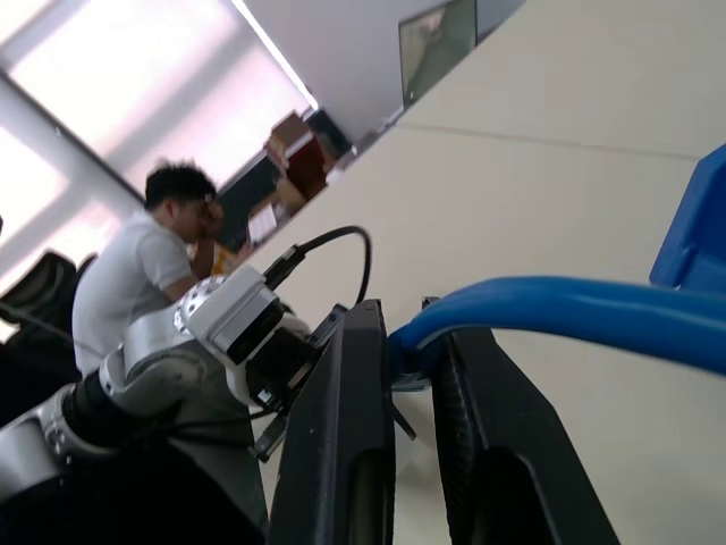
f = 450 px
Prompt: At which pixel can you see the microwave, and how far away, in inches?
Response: I can't answer that: there isn't a microwave in the photo.

Prompt: What's the straight distance from the spot at (705, 196) over to the spot at (437, 411)? Tell me briefly.
Response: Roughly 6.6 in.

Prompt: please estimate depth for the spot at (670, 279)
Tell me briefly.
Response: Looks like 7.5 in.

